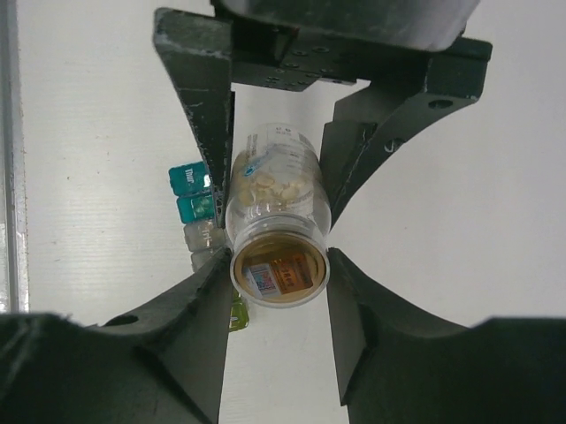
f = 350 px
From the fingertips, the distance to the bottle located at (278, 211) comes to 2.0 centimeters.
